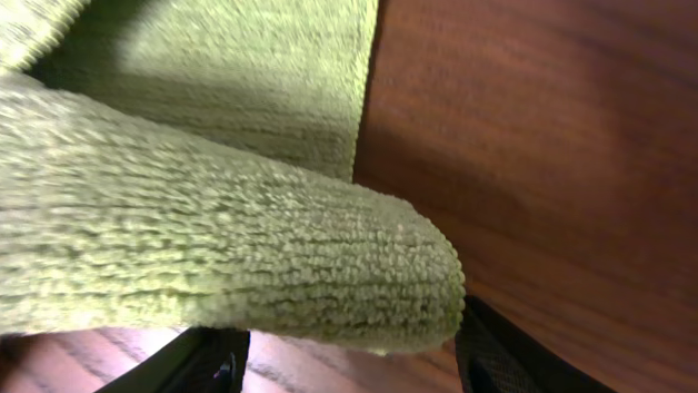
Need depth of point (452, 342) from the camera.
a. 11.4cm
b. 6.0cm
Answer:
a. 11.4cm
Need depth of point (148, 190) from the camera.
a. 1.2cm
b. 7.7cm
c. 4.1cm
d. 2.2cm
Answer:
b. 7.7cm
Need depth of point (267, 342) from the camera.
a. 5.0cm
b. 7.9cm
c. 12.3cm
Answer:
c. 12.3cm
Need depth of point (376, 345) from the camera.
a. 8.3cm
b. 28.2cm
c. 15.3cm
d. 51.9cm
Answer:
a. 8.3cm
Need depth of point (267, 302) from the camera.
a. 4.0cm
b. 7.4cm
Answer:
b. 7.4cm
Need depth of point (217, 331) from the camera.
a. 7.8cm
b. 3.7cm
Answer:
a. 7.8cm
